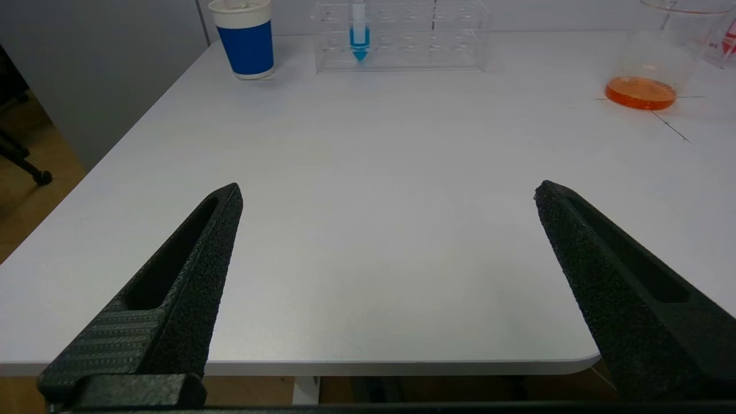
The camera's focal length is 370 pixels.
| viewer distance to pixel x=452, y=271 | 26 cm |
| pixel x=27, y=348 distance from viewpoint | 23 cm |
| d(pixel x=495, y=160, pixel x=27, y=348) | 38 cm |
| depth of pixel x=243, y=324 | 24 cm |
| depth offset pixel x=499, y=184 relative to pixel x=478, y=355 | 11 cm |
